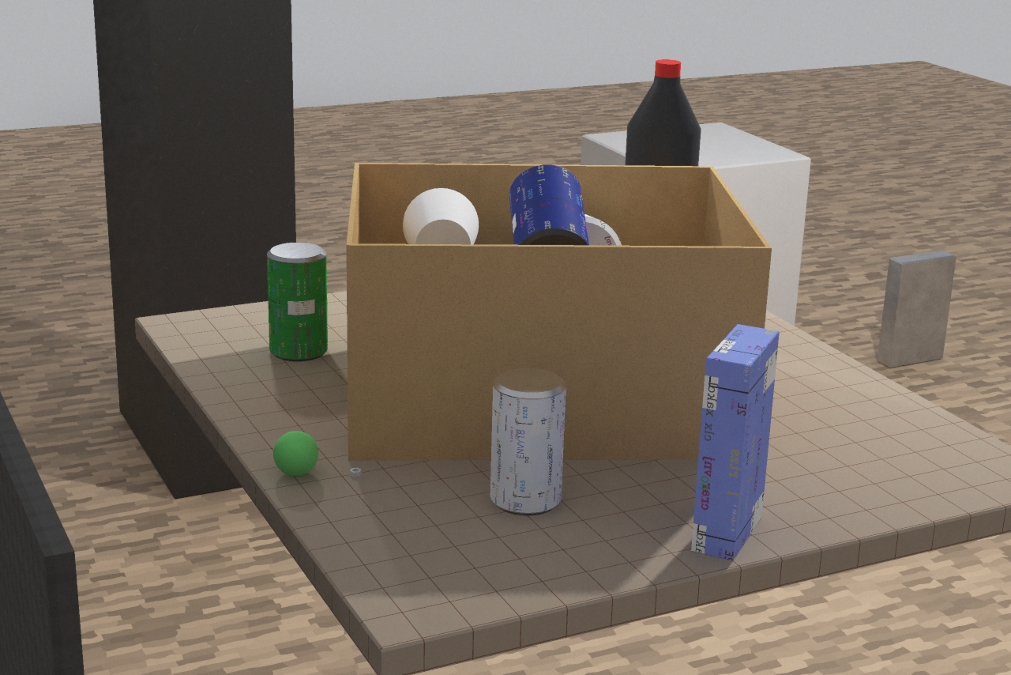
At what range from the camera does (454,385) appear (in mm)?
1529

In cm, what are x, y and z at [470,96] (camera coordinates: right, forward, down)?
(-14.8, 666.7, -101.3)

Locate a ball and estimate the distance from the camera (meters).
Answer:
(295, 453), 1.491 meters

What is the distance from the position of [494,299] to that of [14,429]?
461 mm

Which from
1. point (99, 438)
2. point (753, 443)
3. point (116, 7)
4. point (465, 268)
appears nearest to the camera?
point (753, 443)

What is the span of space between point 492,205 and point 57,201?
11.716 feet

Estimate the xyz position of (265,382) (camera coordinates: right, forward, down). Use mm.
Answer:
(-261, 1730, 49)

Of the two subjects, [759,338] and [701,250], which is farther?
[701,250]

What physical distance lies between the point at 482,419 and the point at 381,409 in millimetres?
98

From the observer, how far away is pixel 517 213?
1.577 metres

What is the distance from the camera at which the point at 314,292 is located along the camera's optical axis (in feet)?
5.785

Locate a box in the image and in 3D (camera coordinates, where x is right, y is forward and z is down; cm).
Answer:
(734, 440), at (19.4, 134.5, 8.7)

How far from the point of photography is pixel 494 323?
1.509 meters

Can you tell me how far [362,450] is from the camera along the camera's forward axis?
154.8 centimetres

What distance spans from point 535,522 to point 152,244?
1.747m

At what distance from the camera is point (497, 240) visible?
1789 millimetres

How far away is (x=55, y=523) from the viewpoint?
1117 millimetres

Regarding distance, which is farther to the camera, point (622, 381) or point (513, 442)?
point (622, 381)

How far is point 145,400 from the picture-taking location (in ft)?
10.680
